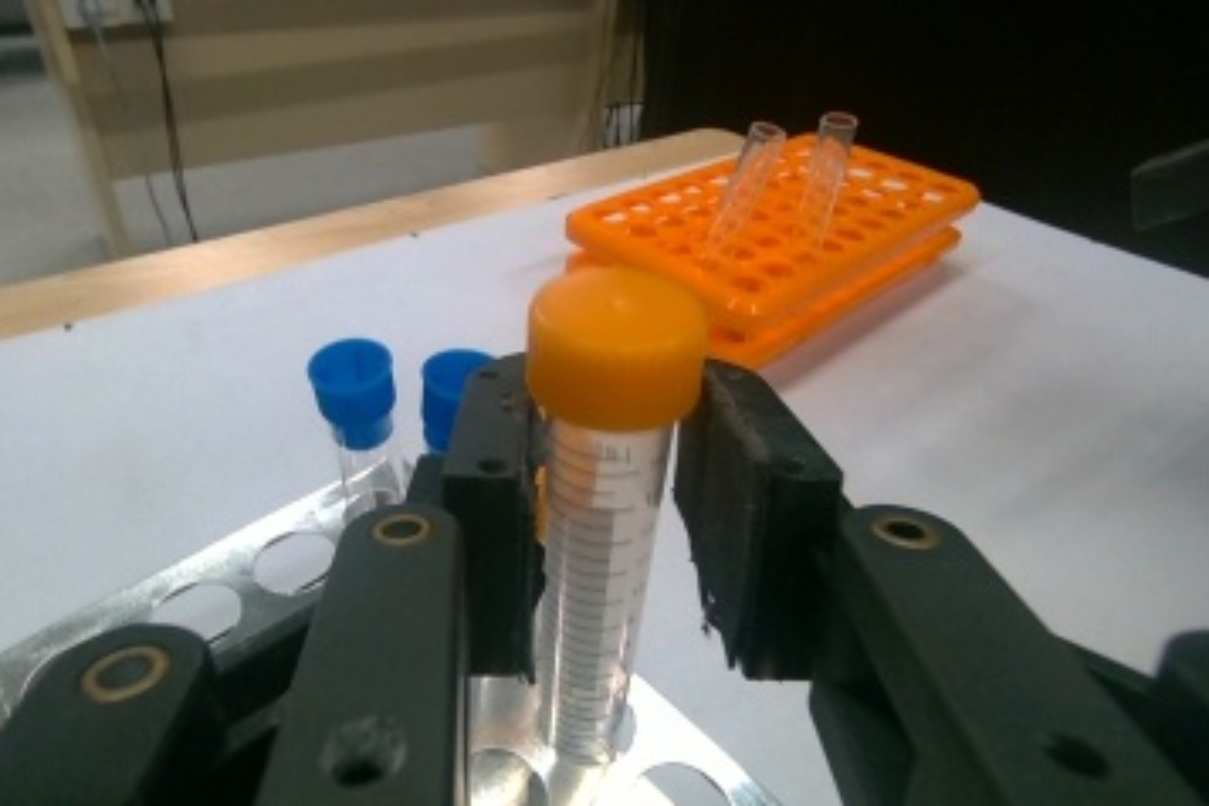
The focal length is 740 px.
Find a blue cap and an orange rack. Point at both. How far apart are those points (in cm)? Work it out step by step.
Blue cap: at (350, 367), depth: about 14.3 cm
Orange rack: at (783, 279), depth: about 34.2 cm
Difference across the image: about 16.1 cm
Depth difference = 34.2 - 14.3 = 19.9 cm
Total distance = sqrt(difference across the image^2 + depth difference^2) = sqrt(16.1^2 + 19.9^2) = 25.6 cm
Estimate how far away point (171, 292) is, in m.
0.44
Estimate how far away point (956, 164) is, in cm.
113.1
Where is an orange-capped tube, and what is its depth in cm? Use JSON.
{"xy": [638, 350], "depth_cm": 8.7}
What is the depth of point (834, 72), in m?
1.27
